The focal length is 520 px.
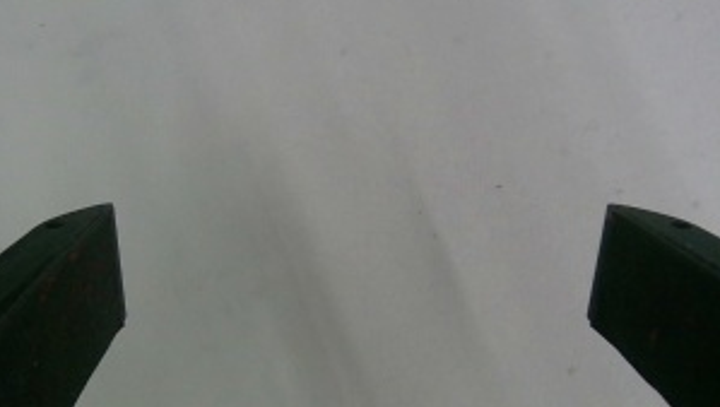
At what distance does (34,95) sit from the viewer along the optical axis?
0.539ft

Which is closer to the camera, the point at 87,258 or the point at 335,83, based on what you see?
the point at 87,258

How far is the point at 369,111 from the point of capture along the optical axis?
0.559 feet

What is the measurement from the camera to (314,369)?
16.7 cm

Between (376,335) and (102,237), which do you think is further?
(376,335)

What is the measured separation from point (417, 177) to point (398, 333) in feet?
0.165

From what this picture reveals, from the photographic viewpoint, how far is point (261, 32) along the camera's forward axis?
6.66 inches

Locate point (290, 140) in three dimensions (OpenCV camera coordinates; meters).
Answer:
(-0.023, -0.020, 0.169)

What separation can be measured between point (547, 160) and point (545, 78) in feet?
0.086

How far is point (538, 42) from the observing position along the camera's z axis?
174 mm

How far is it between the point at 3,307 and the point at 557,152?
15.8 cm

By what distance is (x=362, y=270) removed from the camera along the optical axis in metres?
0.169

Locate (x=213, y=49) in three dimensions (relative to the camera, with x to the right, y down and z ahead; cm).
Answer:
(-4.9, -5.1, 16.8)

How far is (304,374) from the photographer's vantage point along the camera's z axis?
0.167 m

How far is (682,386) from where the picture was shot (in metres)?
0.083

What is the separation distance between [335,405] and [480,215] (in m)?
0.076

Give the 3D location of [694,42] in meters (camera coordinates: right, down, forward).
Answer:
(0.106, -0.052, 0.177)

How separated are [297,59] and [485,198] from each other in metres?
0.076

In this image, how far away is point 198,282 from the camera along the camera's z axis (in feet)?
0.545

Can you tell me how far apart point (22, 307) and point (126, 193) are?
0.111m
